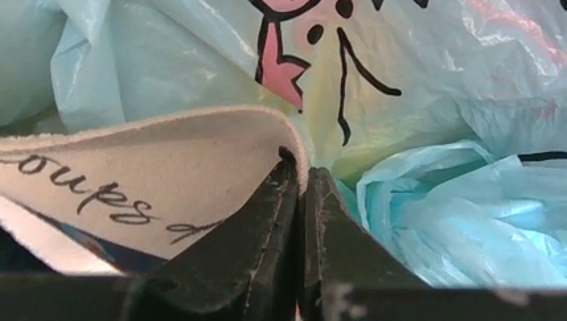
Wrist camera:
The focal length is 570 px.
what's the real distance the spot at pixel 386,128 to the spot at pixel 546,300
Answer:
about 0.130 metres
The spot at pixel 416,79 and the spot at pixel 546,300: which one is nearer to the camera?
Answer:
the spot at pixel 546,300
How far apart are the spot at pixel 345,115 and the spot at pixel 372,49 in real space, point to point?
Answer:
about 0.020 metres
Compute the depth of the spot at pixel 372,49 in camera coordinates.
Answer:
about 0.151 metres
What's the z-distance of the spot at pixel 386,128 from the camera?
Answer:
about 0.160 metres
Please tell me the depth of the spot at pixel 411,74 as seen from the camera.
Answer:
about 0.151 metres
